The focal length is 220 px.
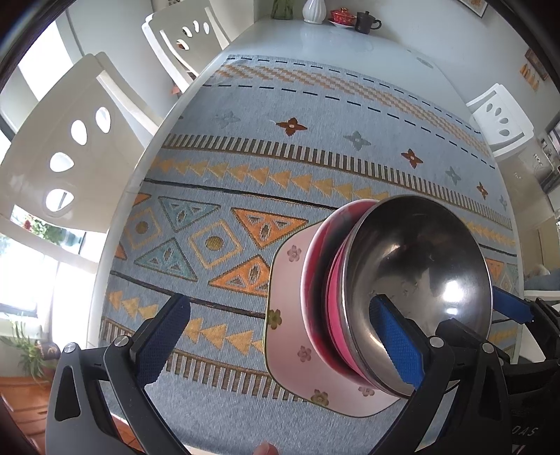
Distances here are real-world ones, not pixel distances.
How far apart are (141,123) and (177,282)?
38.1cm

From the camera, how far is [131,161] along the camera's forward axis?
34.6cm

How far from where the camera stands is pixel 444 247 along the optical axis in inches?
4.83

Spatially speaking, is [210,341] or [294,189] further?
[294,189]

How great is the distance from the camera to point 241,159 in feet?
0.86

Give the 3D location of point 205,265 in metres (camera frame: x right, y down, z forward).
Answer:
(-0.075, 0.034, 0.215)

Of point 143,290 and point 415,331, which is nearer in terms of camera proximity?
point 415,331

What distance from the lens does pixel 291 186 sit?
0.25 m

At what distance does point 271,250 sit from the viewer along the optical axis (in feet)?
0.74

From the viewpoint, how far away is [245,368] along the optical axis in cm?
18.2

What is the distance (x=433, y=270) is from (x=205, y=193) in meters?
0.24

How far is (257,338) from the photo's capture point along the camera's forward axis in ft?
0.64

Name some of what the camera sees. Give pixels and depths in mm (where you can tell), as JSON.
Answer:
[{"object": "pink square plate", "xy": [291, 297], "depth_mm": 161}, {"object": "black mug", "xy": [365, 21]}, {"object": "steel bowl", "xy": [420, 259], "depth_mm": 135}, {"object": "white vase", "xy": [313, 11]}, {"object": "red lidded cup", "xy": [341, 15]}, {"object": "green glass", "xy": [281, 7]}]

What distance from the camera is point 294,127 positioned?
0.938ft

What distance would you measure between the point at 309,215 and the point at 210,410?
0.24 metres

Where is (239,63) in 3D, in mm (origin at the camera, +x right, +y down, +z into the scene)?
(-83, -371, 354)

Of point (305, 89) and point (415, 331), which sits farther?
point (305, 89)

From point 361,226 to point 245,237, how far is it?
14.7 cm
